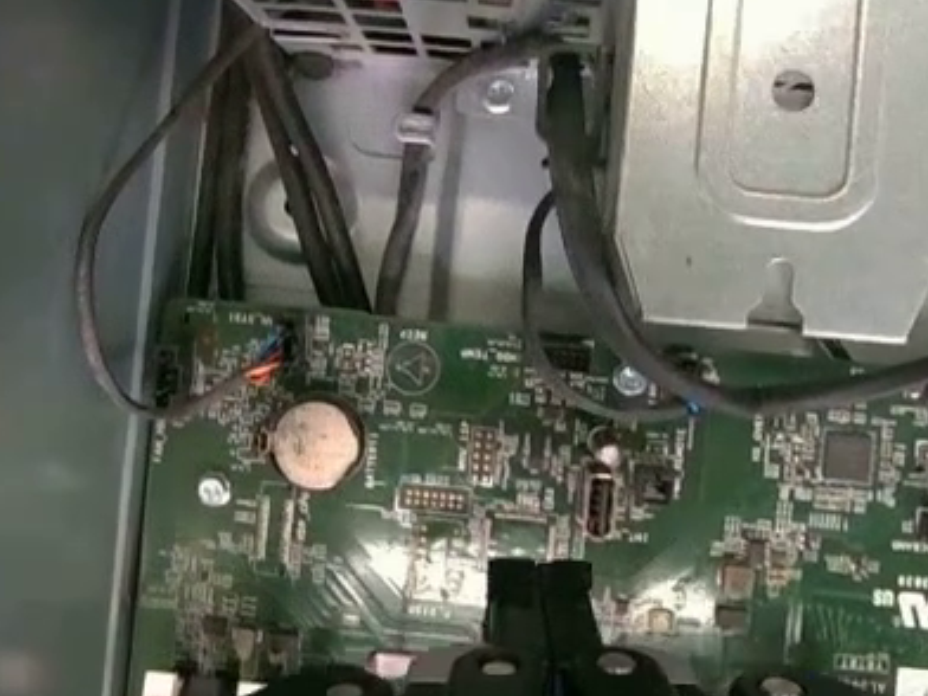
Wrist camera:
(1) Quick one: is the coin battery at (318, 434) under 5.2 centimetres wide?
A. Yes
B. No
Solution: A
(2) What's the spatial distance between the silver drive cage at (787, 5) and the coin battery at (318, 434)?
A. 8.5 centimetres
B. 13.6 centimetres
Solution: B
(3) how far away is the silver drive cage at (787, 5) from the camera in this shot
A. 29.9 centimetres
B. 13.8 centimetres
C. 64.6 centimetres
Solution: B
